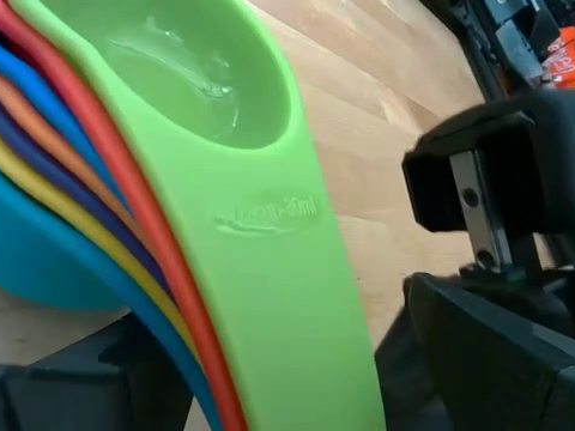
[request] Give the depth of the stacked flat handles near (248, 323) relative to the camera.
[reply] 2.6 in
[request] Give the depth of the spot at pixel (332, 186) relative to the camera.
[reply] 9.0 in
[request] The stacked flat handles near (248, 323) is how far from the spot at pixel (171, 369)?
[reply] 0.8 in
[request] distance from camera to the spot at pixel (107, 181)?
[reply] 2.6 in
